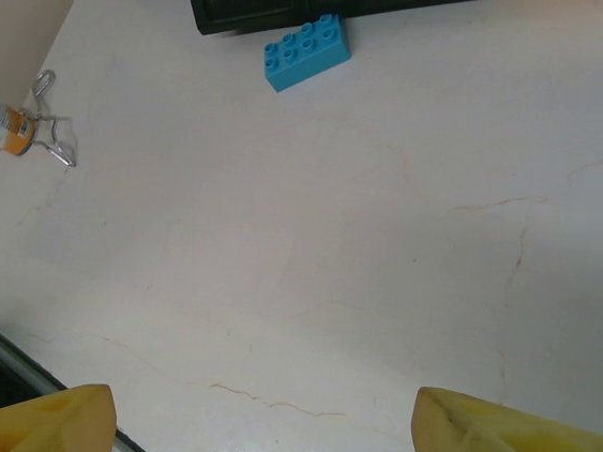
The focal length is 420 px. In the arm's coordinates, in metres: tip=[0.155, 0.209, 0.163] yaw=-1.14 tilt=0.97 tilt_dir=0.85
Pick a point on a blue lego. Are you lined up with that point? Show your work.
Blue lego: at (306, 53)
Where the gripper would land if lowered vertically: (415, 419)
Gap right in the image ≈ -0.040 m
Gap up in the image ≈ 0.254 m
Image right, in the arm's axes = (cos(yaw), sin(yaw)) = (cos(-1.14), sin(-1.14)) = (0.418, -0.909)
Image up, in the arm's axes = (-sin(yaw), cos(yaw)) = (0.909, 0.418)
Move = gap right × image right + gap up × image up = -0.040 × (0.418, -0.909) + 0.254 × (0.909, 0.418) = (0.214, 0.143) m
New position = tip + move = (0.155, 0.209) + (0.214, 0.143) = (0.369, 0.352) m
Distance to move = √(0.214² + 0.143²) = 0.257 m
Lined up (within 0.02 m)? 0.257 ≥ 0.02, so no
